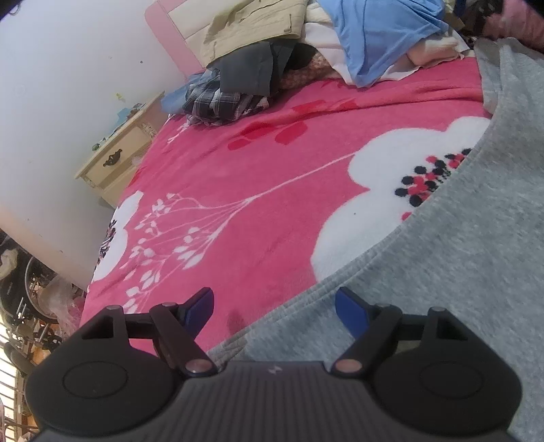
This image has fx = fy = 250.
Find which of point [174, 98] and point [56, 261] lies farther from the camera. point [56, 261]
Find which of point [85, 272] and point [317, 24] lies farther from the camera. point [85, 272]
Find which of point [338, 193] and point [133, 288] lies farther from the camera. point [133, 288]
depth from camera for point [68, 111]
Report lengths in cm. about 101.6 centimetres
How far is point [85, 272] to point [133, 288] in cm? about 122.8 centimetres
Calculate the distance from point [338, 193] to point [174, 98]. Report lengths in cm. about 62.5 centimetres
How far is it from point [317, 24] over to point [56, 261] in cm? about 152.1 centimetres
